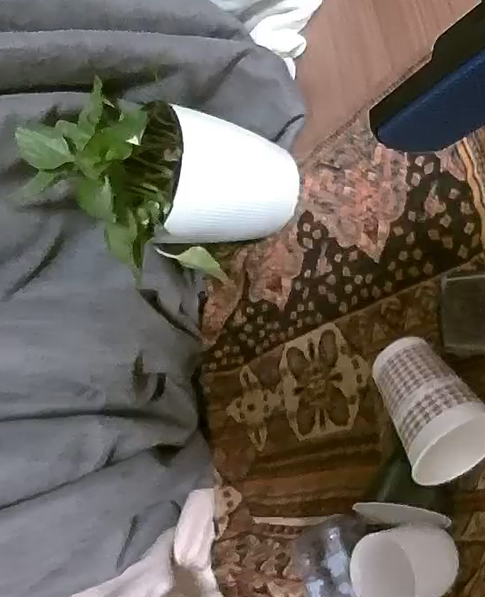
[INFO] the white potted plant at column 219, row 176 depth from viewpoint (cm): 50.8
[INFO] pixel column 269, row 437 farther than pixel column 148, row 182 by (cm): 10.3
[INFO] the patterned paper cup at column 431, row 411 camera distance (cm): 34.7
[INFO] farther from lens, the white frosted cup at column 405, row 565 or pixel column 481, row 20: white frosted cup at column 405, row 565
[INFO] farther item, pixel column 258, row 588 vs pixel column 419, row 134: pixel column 258, row 588
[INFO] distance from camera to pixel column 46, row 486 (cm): 49.7
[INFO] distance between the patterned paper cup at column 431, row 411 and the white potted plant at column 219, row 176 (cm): 28.7
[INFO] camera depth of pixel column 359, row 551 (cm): 38.2
